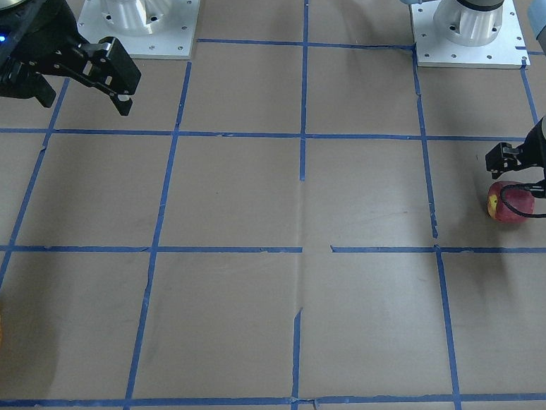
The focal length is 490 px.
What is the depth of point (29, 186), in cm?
88.9
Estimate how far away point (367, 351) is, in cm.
77.2
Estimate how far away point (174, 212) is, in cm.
87.5
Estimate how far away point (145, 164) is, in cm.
92.2
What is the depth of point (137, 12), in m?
1.035
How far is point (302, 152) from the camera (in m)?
0.952
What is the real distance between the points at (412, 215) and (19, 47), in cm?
64.9
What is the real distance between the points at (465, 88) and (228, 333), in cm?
68.0
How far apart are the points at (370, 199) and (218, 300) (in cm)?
31.9
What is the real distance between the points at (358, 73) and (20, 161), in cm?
67.5
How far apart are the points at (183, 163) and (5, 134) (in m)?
0.349
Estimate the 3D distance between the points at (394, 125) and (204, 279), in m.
0.469
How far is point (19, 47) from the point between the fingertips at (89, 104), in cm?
13.6
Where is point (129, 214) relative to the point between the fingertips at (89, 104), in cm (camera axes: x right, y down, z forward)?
-8.4, 15.0, 30.3
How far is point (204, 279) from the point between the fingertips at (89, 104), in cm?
36.6
